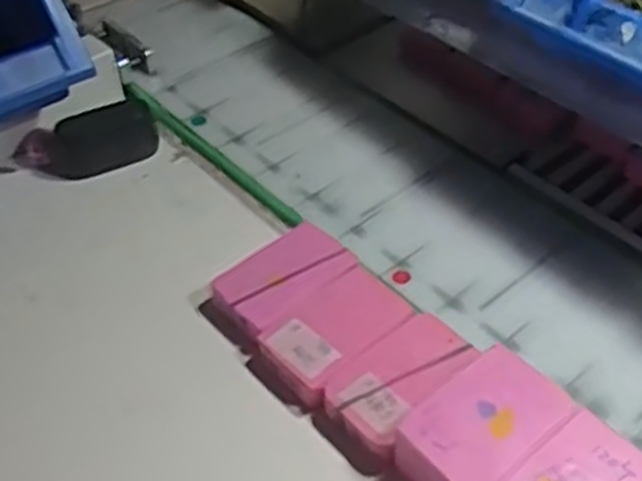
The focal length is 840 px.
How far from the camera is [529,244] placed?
0.473 metres

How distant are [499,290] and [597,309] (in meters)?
0.052

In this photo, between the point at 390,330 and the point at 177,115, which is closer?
the point at 390,330

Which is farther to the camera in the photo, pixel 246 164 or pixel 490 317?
pixel 246 164

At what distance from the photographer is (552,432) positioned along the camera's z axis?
356mm

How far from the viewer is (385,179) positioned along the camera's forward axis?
517mm

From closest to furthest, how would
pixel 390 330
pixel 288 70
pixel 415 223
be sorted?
pixel 390 330
pixel 415 223
pixel 288 70

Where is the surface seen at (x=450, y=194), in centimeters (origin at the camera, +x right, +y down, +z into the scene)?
(7.8, -2.8, 50.3)

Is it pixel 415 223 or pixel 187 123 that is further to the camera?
pixel 187 123

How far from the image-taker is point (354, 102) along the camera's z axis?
22.72 inches

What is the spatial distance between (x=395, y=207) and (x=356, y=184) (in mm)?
32

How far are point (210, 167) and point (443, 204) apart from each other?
154 mm

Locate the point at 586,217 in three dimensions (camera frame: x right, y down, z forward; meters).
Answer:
(0.161, -0.013, 0.498)

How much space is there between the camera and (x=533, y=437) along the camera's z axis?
0.355 meters

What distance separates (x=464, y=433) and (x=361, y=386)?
0.192 ft

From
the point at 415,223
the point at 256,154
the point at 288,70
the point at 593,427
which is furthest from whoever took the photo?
the point at 288,70

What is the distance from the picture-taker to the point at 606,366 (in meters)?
0.410

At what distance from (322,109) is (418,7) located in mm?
110

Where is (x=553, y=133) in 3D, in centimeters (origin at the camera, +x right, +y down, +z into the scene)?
(15.2, -7.0, 53.5)

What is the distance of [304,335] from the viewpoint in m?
0.424

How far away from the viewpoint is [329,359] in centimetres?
41.2

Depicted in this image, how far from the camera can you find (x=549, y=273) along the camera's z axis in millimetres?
456

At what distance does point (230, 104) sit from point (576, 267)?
10.14 inches
